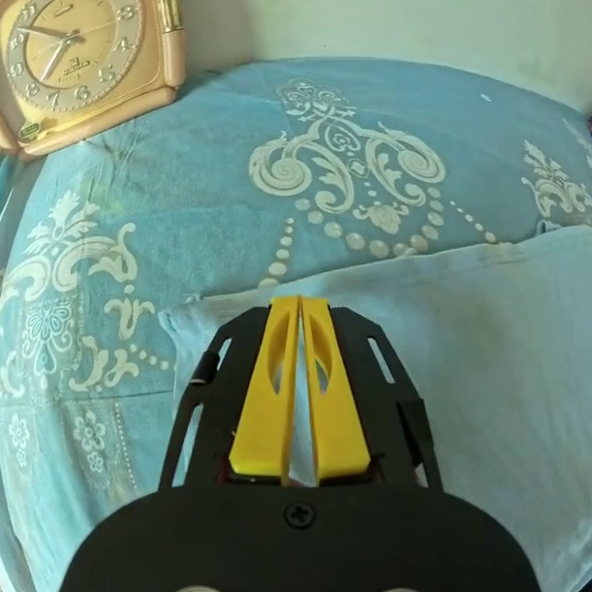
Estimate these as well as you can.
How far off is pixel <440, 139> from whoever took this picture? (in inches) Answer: approx. 13.5 inches
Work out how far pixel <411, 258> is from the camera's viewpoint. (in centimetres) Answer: approx. 25.1 centimetres
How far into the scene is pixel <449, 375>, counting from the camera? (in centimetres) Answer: approx. 20.4 centimetres
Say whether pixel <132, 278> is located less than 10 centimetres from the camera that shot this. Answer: no
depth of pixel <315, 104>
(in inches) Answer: approx. 14.5 inches
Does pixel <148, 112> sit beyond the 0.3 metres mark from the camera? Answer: yes
